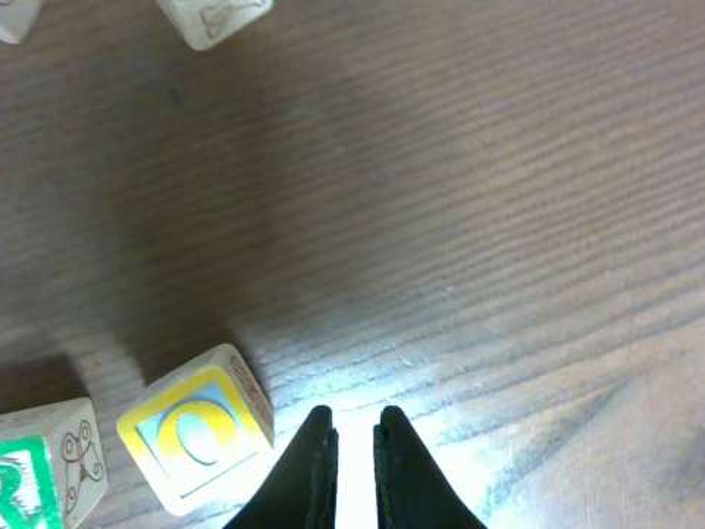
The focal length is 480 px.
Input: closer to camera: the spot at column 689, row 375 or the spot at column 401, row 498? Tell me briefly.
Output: The spot at column 401, row 498, I think.
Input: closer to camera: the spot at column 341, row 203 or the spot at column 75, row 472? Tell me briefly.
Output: The spot at column 75, row 472, I think.
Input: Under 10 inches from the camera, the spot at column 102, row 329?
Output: Yes.
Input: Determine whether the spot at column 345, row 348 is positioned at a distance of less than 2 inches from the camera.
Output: No.
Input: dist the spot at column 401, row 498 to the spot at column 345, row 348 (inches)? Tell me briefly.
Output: approx 3.6 inches
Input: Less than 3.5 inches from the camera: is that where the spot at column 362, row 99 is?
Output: No.
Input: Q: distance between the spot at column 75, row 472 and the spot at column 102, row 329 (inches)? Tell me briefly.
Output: Roughly 1.6 inches in a straight line.
